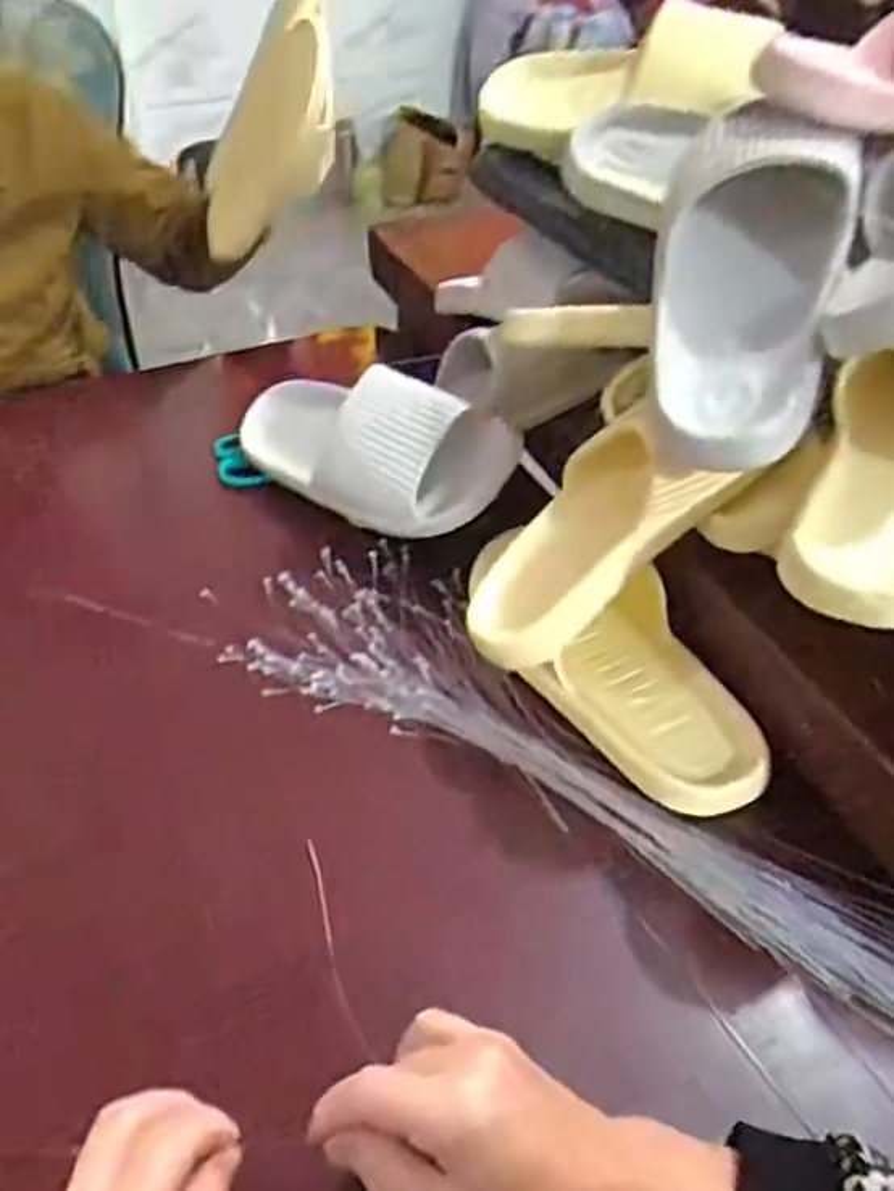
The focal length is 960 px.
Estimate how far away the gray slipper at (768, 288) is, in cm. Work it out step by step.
Edges: (773, 107), (694, 468)
Actual size parallel to the image plane ~ 20.1 cm
Apparent size = sqrt((773 - 694)**2 + (468 - 107)**2) = 370 px
Depth = focal length * actual size / apparent size = 960 * 20.1 / 370 = 52.2 cm
